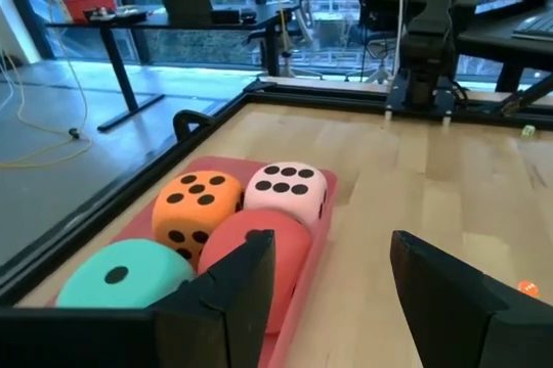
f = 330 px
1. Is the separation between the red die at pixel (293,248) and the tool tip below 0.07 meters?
No.
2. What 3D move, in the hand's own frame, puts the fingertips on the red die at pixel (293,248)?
0.016 meters left, 0.078 meters down, 0.130 meters forward.
